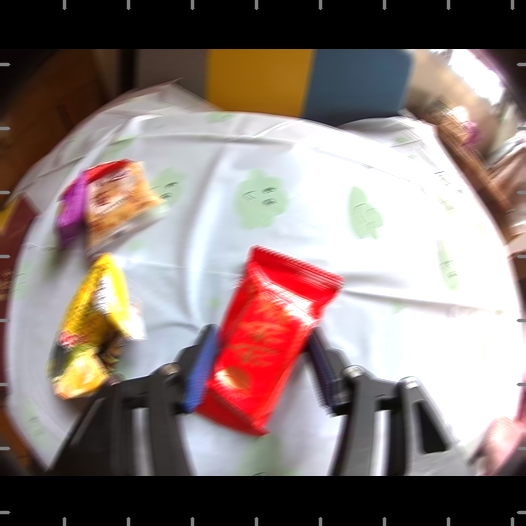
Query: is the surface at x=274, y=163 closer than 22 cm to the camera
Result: Yes.
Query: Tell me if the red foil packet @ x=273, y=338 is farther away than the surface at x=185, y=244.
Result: No.
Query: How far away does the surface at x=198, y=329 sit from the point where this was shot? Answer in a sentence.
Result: Measured from the camera, the surface at x=198, y=329 is 11.7 cm away.
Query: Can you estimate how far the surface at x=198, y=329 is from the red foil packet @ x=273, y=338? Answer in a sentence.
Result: In the real scene, the red foil packet @ x=273, y=338 and the surface at x=198, y=329 are separated by 4.6 cm, point to point.
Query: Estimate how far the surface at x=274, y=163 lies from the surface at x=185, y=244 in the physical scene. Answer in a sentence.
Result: Measured in 3D, the distance from the surface at x=185, y=244 to the surface at x=274, y=163 is 12.0 cm.
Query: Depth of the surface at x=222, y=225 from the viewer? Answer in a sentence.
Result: The distance between the camera and the surface at x=222, y=225 comes out to 14.7 cm.
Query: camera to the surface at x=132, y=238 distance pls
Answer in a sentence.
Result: Seen from the camera, the surface at x=132, y=238 lies at a depth of 13.7 cm.
